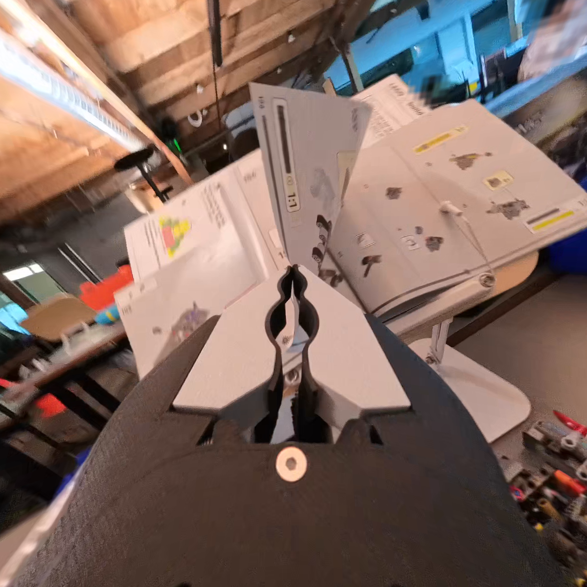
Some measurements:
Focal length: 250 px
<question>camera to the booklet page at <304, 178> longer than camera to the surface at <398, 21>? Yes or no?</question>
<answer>No.</answer>
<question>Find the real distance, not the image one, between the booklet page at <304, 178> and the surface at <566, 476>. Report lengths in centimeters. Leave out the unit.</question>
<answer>31.0</answer>
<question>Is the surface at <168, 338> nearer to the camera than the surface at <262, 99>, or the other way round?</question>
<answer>surface at <262, 99></answer>
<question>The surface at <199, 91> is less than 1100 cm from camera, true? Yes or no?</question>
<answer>Yes.</answer>
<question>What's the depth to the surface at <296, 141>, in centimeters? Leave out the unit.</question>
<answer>13.3</answer>
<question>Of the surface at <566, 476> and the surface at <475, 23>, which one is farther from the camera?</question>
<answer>surface at <475, 23></answer>
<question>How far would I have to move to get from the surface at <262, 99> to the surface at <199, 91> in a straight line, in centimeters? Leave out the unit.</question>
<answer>652.6</answer>
